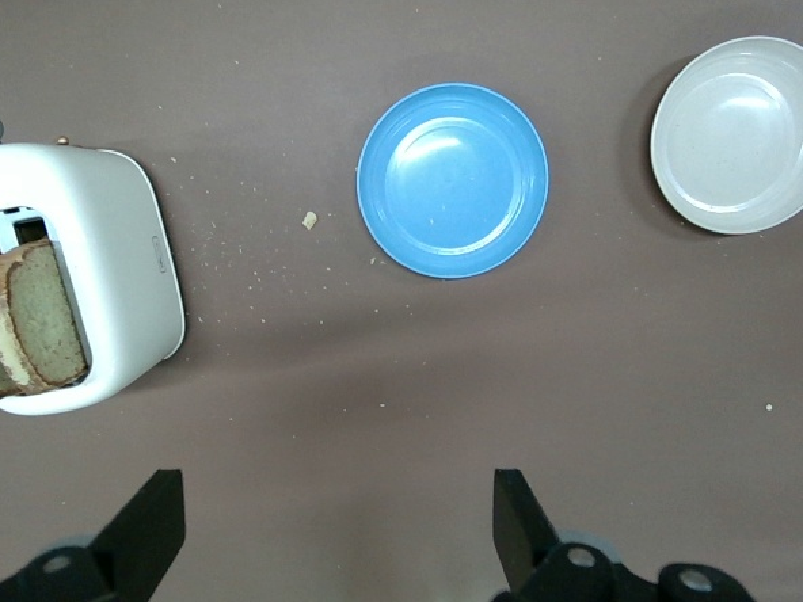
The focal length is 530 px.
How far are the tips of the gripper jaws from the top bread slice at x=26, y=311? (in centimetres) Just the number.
32

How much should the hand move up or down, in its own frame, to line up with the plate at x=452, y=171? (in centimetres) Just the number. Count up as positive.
14

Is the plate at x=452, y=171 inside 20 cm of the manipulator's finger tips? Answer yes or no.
no

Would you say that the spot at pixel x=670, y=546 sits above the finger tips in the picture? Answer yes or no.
no

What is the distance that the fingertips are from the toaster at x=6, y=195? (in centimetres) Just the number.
39

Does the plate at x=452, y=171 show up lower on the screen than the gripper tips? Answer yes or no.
no

